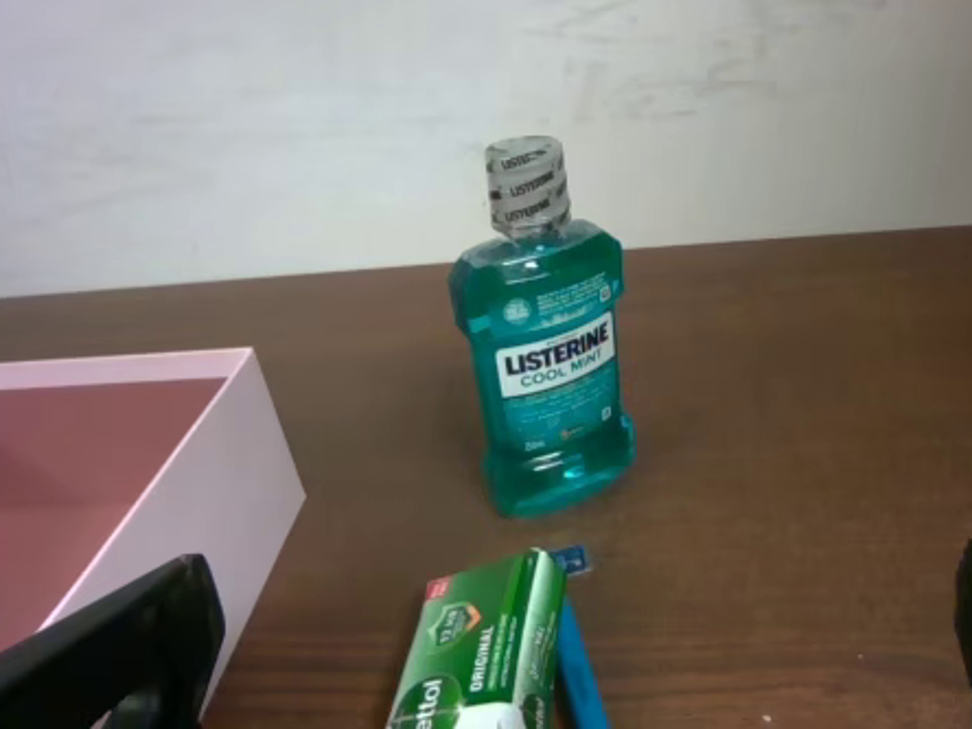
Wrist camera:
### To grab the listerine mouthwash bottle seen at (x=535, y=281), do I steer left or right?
Left.

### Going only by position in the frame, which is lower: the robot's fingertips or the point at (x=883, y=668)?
The point at (x=883, y=668).

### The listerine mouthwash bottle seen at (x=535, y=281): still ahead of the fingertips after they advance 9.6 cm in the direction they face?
Yep.

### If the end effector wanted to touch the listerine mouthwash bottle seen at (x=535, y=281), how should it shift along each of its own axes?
Left: 1.2 cm, then down: 3.0 cm, then forward: 20.0 cm.

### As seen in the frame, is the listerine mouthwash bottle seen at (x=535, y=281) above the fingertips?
Yep.

